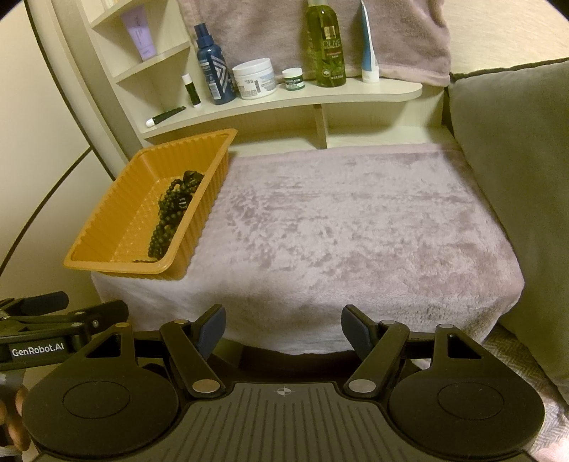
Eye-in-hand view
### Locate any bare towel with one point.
(x=356, y=227)

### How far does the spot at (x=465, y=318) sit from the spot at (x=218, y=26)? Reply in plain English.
About 54.8 centimetres apart.

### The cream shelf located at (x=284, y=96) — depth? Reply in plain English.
37.7 centimetres.

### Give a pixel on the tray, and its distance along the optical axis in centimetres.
(x=117, y=227), 38.0 centimetres

